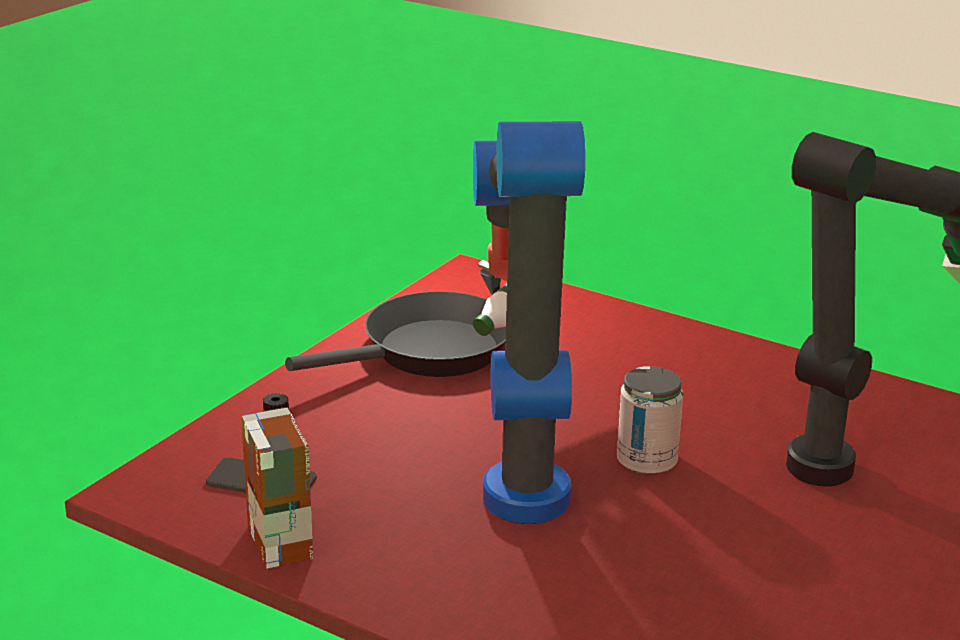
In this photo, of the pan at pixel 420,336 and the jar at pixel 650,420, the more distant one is the pan.
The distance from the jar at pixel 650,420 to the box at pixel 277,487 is 0.54 m.
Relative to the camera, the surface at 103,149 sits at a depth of 5.73 m.
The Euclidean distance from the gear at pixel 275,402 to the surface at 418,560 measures 0.43 m.
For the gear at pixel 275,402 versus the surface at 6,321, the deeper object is the surface at 6,321.
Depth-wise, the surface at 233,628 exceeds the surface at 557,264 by 1.32 m.
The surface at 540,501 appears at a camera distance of 2.05 m.
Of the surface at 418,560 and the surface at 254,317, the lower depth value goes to the surface at 418,560.
